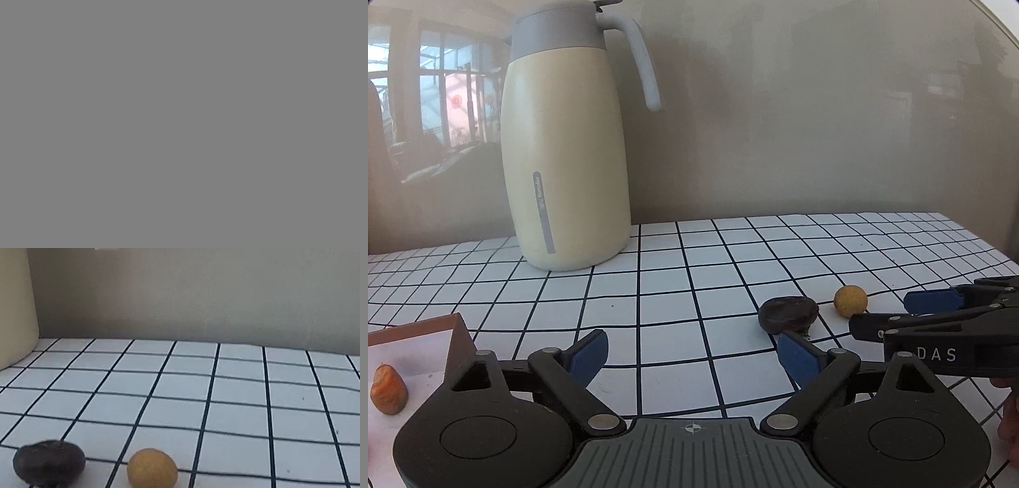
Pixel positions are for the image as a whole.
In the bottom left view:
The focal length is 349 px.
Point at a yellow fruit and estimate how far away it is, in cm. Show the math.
Position in the image: (152, 473)
Edge pixels: (126, 473), (178, 473)
Size in the image = 178 - 126 = 52 px
Physical size: about 2.8 cm
Depth = focal length * physical size / size in the image = 349 * 2.8 / 52 = 18.8 cm
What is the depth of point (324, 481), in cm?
19.4
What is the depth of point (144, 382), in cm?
29.7
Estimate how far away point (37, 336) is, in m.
0.363
